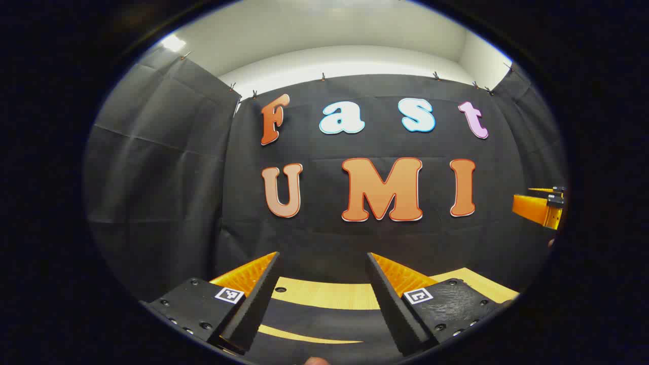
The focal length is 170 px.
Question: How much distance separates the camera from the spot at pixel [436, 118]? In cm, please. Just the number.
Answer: 62.6

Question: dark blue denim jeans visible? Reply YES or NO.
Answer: NO

